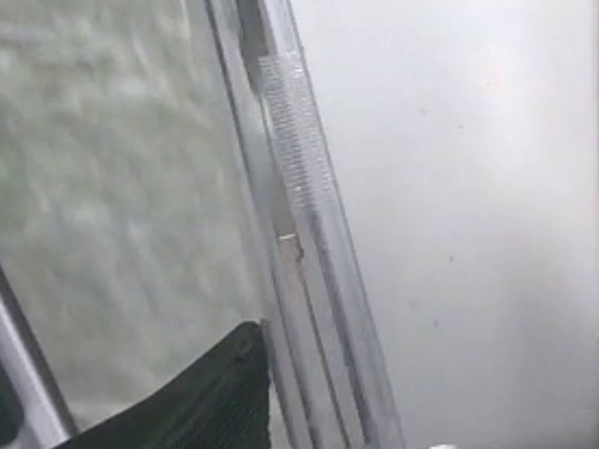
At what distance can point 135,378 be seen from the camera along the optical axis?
0.354 metres

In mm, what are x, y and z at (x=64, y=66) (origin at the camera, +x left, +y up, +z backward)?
(70, 48, -302)

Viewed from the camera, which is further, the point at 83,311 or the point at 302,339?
the point at 83,311

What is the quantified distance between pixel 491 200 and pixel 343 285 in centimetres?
2.2

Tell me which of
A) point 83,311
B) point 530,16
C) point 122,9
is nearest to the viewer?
point 530,16

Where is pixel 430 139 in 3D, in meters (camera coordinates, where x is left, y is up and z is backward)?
(-0.017, 0.011, -0.121)

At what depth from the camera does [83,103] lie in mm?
307

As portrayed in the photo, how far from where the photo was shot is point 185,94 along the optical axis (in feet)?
1.001

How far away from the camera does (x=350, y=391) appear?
126 mm

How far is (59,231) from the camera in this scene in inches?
12.90

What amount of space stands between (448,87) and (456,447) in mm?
48

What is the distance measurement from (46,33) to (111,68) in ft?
0.067

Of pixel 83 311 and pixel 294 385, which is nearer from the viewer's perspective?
pixel 294 385

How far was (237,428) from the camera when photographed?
0.127 metres

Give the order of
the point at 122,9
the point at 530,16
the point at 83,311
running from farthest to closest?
the point at 83,311 → the point at 122,9 → the point at 530,16

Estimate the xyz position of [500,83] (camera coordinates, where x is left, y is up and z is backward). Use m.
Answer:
(-0.026, 0.018, -0.119)

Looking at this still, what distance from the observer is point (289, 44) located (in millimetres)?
121

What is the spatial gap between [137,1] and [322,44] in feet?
0.607

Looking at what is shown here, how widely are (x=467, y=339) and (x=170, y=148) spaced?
20.4 centimetres

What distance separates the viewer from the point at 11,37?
0.299 metres

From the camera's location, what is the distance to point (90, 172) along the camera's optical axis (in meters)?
0.318

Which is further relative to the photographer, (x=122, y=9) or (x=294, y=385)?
(x=122, y=9)

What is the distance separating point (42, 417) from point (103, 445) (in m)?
0.271
